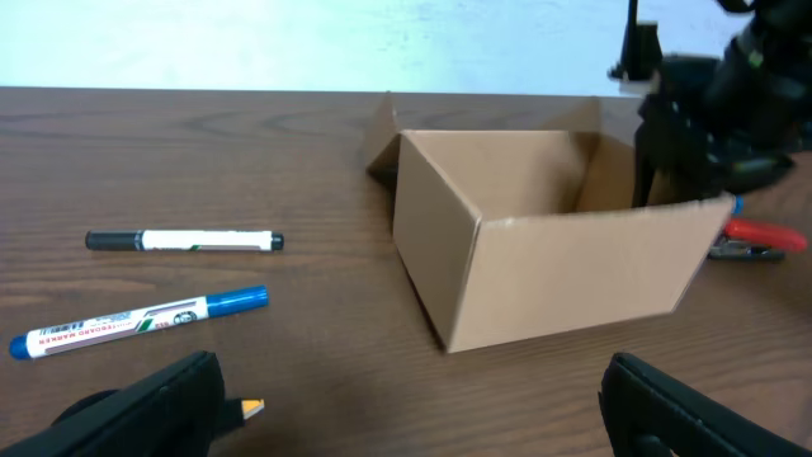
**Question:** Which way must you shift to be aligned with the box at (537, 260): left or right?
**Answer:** Right

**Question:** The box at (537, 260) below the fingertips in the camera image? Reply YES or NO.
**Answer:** NO

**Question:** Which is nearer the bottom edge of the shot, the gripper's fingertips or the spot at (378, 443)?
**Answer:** The spot at (378, 443)

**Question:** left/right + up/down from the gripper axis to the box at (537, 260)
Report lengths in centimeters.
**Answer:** Right by 7.5 cm, down by 5.0 cm

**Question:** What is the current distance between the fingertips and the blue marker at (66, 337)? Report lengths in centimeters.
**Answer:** 24.8 cm

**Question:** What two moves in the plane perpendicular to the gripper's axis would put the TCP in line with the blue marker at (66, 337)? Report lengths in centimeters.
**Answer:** Left by 20.0 cm, down by 9.0 cm

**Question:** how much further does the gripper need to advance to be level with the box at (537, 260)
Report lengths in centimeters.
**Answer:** 13.7 cm

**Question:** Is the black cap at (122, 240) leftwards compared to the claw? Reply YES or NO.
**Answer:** YES

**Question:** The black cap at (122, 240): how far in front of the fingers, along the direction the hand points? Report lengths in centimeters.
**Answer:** 19.8 cm

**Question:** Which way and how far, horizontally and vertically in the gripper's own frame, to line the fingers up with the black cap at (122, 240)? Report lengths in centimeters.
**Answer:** Left by 21.4 cm, down by 7.0 cm

